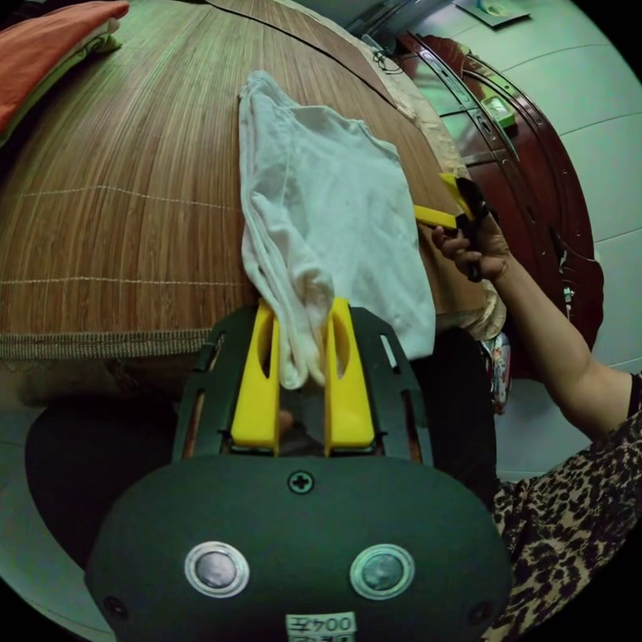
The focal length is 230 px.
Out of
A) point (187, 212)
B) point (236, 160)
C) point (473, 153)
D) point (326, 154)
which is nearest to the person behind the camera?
point (187, 212)

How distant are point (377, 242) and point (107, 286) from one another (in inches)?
11.75

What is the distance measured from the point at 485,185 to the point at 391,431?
1308mm

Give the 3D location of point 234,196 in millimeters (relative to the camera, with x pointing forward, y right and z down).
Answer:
(195, -84, -122)

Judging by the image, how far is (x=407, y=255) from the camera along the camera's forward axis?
13.77 inches

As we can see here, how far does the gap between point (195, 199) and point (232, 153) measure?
81mm

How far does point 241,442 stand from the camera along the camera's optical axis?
0.063m

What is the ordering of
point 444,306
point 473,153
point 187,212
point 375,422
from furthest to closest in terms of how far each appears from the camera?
point 473,153 > point 444,306 > point 187,212 > point 375,422

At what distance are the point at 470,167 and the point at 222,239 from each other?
1300 millimetres

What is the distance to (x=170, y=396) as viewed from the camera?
0.169 m

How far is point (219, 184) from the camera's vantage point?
185 mm

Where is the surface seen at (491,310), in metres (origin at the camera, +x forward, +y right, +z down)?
(0.799, 0.696, -0.032)

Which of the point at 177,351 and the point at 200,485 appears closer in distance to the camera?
the point at 200,485

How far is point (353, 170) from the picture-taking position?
30.8 centimetres

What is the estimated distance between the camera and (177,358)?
0.152 metres

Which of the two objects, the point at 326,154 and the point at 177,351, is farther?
the point at 326,154

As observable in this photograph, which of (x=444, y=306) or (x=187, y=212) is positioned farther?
(x=444, y=306)

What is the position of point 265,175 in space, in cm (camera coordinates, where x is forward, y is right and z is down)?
(18.4, -5.0, -13.6)

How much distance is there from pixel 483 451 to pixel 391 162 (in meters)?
0.606

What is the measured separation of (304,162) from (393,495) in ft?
0.989

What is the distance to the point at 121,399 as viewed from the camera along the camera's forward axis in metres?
0.136

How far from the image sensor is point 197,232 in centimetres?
16.7

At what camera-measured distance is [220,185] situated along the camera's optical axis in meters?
0.186
